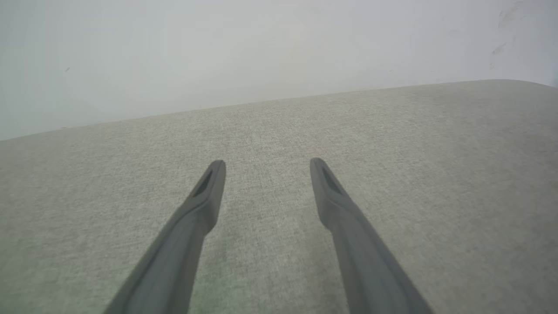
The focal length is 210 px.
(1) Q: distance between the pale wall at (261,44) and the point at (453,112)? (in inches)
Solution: 13.6 inches
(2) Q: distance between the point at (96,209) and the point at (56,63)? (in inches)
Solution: 15.6 inches
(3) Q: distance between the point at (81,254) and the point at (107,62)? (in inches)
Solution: 15.6 inches
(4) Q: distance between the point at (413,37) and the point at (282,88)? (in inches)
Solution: 13.5 inches
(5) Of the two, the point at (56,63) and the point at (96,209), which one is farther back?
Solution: the point at (56,63)
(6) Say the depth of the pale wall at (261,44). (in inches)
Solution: 16.9 inches
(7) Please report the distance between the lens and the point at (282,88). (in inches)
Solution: 19.2 inches
